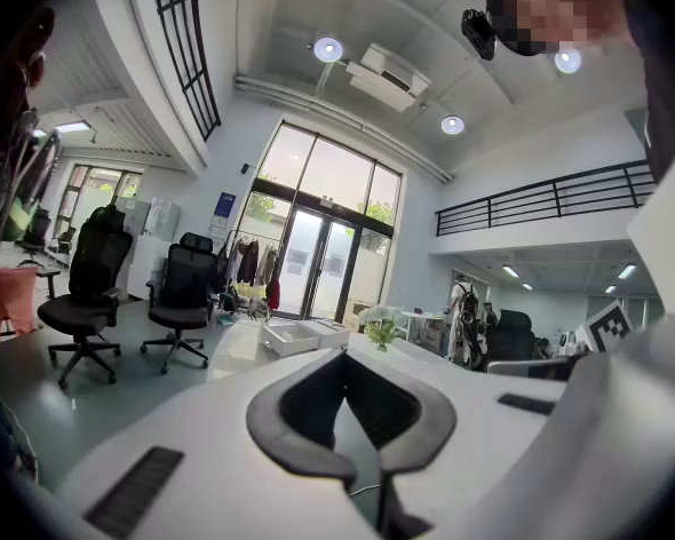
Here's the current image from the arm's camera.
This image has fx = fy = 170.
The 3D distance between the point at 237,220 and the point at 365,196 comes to 9.9 feet.
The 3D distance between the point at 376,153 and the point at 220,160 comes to 12.1 feet.
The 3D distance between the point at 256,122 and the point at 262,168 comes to 3.4 feet.
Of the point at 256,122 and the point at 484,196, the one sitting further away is the point at 484,196.
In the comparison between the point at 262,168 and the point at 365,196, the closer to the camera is the point at 262,168.
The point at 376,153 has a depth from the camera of 13.0 feet.
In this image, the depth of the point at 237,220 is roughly 9.6 feet.
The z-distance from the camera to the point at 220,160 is 8.7 feet.
